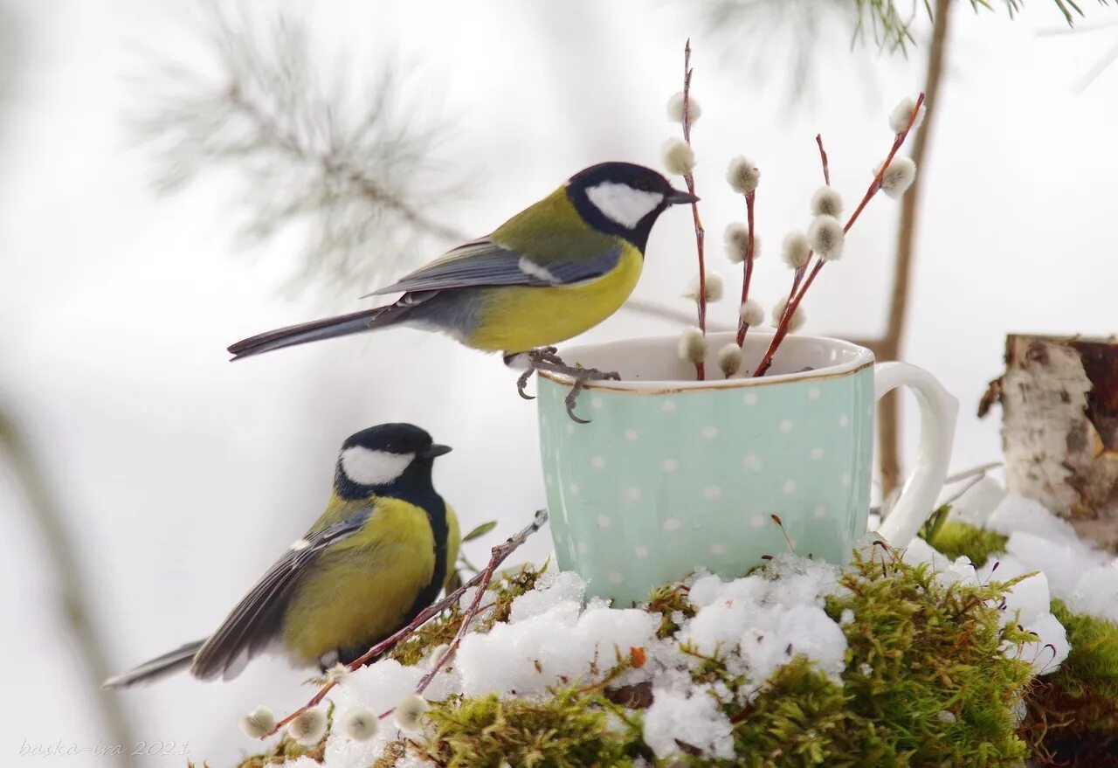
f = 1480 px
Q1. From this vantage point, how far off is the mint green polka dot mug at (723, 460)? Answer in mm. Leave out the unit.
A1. 412

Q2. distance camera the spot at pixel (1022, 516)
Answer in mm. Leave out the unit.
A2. 549

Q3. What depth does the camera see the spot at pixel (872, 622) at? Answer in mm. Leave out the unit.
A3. 393

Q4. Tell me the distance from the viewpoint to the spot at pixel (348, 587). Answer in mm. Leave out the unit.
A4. 457

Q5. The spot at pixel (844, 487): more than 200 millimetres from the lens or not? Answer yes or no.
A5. Yes

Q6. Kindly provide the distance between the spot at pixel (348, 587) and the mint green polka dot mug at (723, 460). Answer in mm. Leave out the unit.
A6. 127

